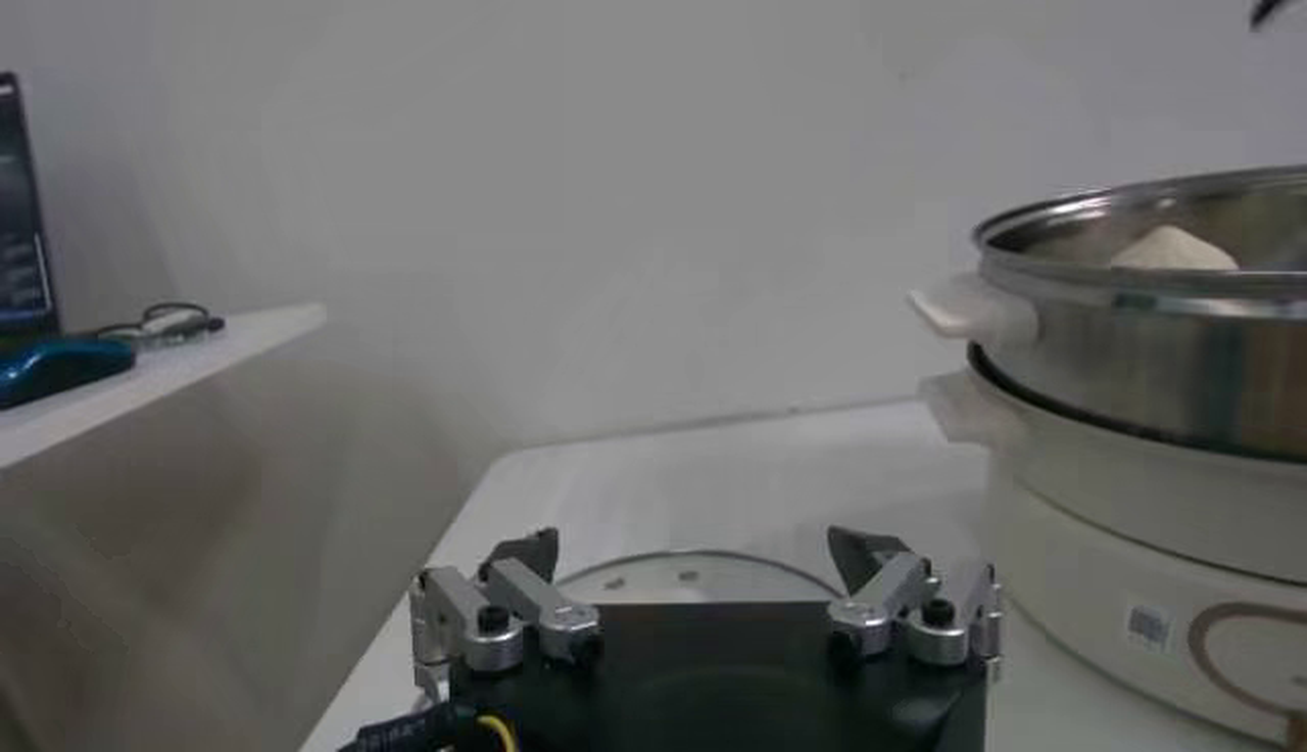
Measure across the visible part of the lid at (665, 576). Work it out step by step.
True size ≈ 18.4 cm
Endpoints: (566, 576), (815, 576)
Apparent size = 815 - 566 = 249 px
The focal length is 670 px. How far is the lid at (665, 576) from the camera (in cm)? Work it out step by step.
Distance from the camera = focal length * true size / apparent size = 670 * 18.4 / 249 = 49.5 cm
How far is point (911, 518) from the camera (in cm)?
51.5
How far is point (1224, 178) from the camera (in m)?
0.431
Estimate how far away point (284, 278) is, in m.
0.728
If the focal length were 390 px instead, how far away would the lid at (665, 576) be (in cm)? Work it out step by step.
Distance from the camera = focal length * true size / apparent size = 390 * 18.4 / 249 = 28.8 cm
